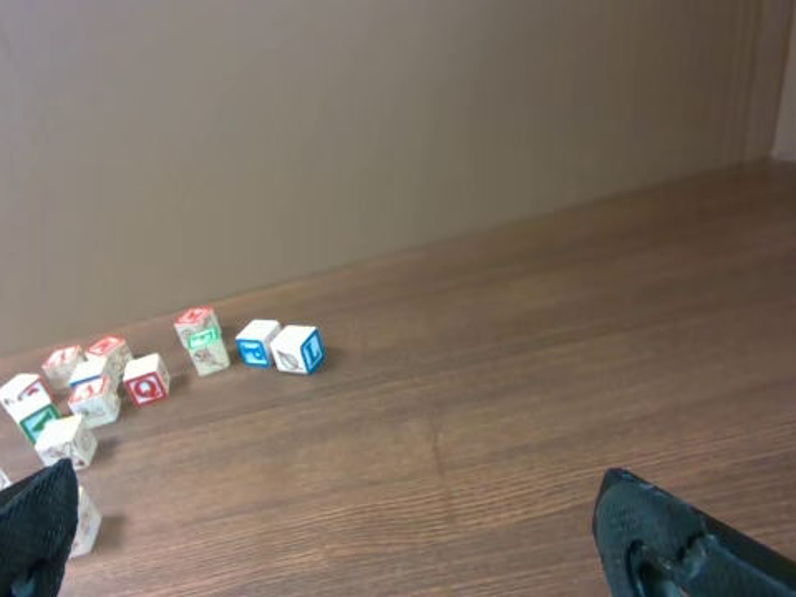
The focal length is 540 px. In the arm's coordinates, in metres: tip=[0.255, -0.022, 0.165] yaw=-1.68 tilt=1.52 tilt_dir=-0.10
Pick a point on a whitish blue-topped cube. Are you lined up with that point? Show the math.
Whitish blue-topped cube: at (254, 339)
Spot straight below the gripper: below the picture
Gap right in the picture ~ -0.113 m
Gap up in the picture ~ 0.335 m
Picture right, in the arm's axes = (cos(yaw), sin(yaw)) = (cos(-1.68), sin(-1.68)) = (-0.109, -0.994)
Picture up, in the arm's axes = (-sin(yaw), cos(yaw)) = (0.994, -0.109)
Move = gap right * picture right + gap up * picture up = -0.113 * (-0.109, -0.994) + 0.335 * (0.994, -0.109) = (0.345, 0.076) m
Goal = tip + move = (0.255, -0.022) + (0.345, 0.076) = (0.600, 0.054) m
Length of the move = sqrt(0.345**2 + 0.076**2) = 0.353 m
Lined up (within 0.02 m)? 0.353 >= 0.02, so no
